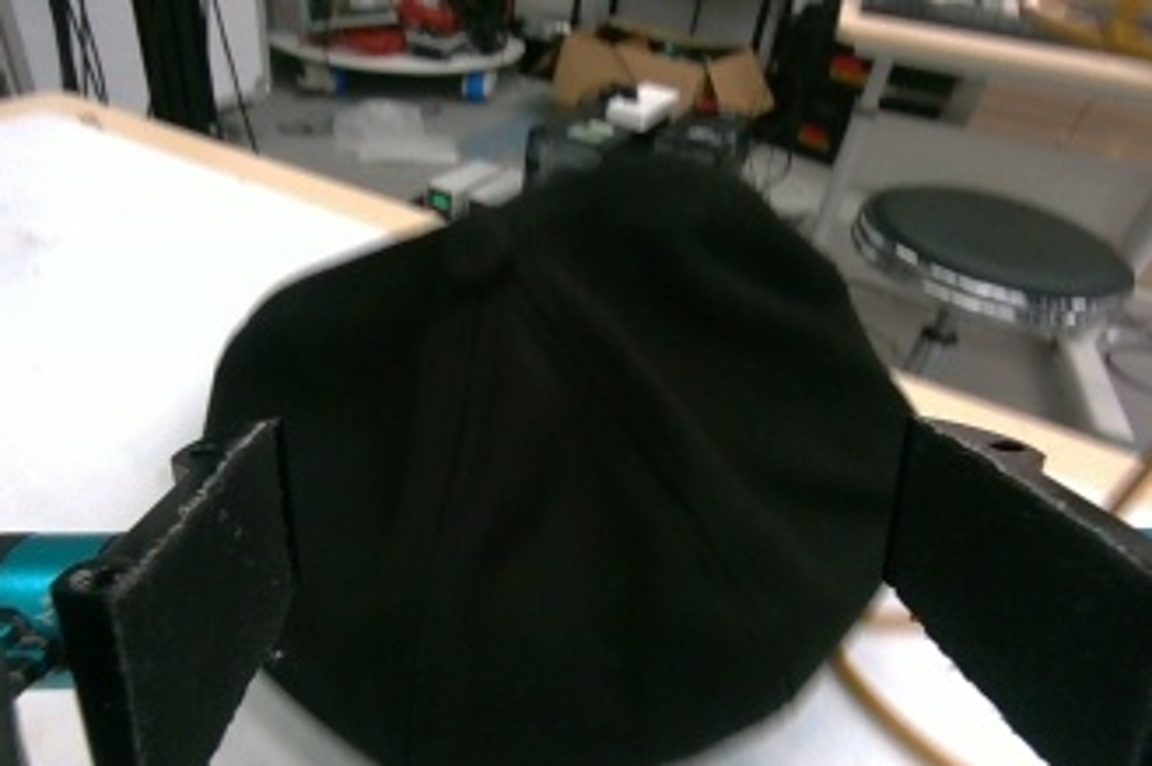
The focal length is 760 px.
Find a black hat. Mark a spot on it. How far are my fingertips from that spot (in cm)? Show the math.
Where the fingertips would meet: pixel (570, 463), depth ≈ 11.2 cm
Black hat: pixel (576, 386), depth ≈ 18.2 cm
Forward = object depth - fingertip depth = 18.2 - 11.2 = 7.0 cm
Right of the fingertips ≈ 0.7 cm
Down from the fingertips ≈ -1.4 cm
Total distance = √(forward² + right² + down²) = √(7.0² + 0.7² + (-1.4)²) = 7.2 cm
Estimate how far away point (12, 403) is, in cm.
29.7
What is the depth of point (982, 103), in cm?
187.2
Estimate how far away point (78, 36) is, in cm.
107.4
